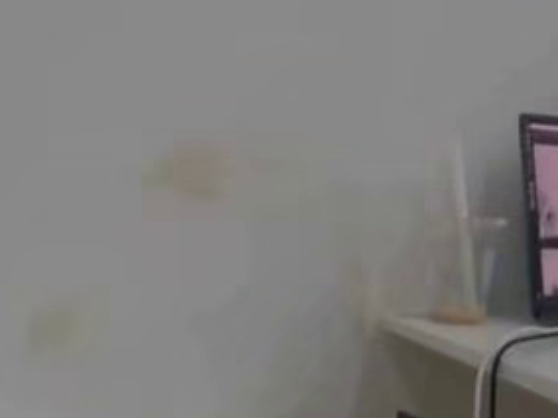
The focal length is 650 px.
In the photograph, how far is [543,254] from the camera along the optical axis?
767 millimetres

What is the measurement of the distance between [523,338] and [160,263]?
0.390m

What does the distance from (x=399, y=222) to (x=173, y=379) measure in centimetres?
33.7

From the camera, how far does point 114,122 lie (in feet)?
2.363

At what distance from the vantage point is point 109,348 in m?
0.716

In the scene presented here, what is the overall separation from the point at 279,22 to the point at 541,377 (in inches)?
18.94

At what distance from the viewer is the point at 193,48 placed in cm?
74.6

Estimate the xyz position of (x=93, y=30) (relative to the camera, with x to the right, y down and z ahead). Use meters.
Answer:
(-0.203, -0.192, 0.715)

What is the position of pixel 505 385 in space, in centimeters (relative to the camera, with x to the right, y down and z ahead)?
(29.1, 22.8, 82.9)

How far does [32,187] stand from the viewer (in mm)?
695

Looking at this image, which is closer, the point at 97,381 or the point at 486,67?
the point at 97,381

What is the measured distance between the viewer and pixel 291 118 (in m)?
0.779

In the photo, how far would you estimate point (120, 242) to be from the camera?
28.38 inches

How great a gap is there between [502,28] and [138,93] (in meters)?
0.466

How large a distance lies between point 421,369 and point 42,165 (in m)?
0.522

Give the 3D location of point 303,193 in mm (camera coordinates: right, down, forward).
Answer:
(28, -17, 783)

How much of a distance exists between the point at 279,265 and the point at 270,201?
3.06 inches

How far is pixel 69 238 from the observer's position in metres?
0.705

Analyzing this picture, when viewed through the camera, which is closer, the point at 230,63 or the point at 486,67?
the point at 230,63

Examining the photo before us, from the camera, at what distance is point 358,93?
80.3 cm
